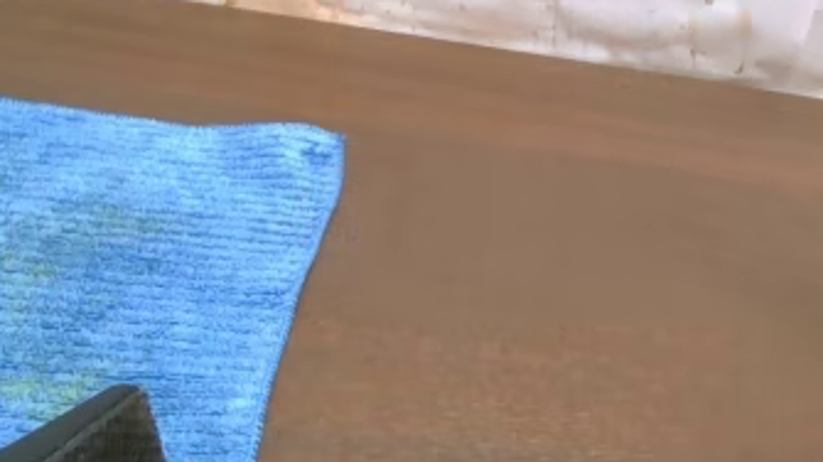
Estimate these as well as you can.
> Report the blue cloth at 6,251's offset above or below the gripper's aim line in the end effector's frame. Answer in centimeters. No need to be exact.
12 down
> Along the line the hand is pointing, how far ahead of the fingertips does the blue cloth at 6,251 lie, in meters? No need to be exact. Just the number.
0.20
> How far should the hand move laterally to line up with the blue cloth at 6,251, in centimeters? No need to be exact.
23 to the left
